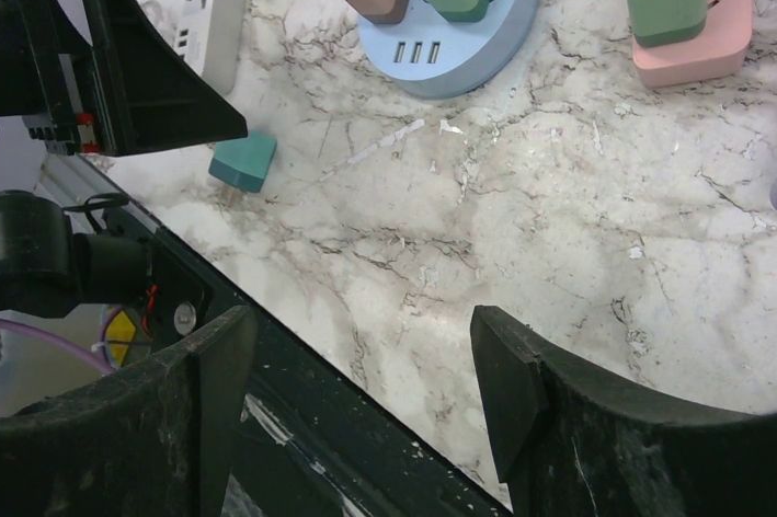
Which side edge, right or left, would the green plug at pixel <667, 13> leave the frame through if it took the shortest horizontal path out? Right
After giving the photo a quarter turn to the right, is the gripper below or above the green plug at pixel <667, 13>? Above
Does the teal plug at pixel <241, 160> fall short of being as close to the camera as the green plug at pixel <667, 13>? Yes
